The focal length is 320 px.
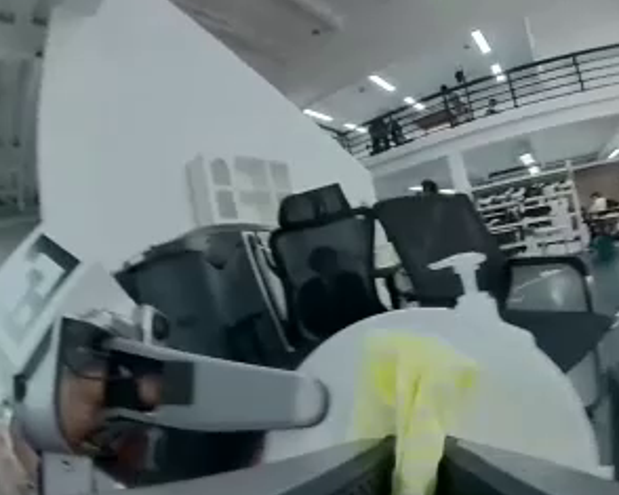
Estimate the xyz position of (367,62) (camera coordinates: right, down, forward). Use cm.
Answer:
(93.7, -369.3, 590.1)

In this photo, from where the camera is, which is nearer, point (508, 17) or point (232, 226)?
point (232, 226)

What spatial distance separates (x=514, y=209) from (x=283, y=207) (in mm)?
5022

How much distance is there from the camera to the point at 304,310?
144.2 cm

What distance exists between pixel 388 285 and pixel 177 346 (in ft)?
2.919

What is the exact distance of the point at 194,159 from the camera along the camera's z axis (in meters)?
2.768

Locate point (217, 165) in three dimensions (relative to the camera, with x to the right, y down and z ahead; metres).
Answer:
(-0.788, -0.689, 2.802)

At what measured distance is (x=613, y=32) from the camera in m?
3.160

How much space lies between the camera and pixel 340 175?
431.4 cm

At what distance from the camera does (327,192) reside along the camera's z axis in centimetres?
150.2

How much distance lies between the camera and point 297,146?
384.9 centimetres

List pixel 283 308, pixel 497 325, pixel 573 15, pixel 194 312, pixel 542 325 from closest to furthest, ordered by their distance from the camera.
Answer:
1. pixel 497 325
2. pixel 542 325
3. pixel 194 312
4. pixel 283 308
5. pixel 573 15

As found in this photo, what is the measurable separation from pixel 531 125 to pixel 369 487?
19.817 feet

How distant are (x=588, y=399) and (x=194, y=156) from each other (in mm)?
3229

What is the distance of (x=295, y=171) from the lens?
12.207 feet

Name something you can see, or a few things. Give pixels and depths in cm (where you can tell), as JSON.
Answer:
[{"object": "plate", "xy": [514, 373]}, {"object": "cloth", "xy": [411, 437], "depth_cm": 7.7}]

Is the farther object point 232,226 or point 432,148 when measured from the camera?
point 432,148

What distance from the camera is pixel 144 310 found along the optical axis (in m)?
0.206
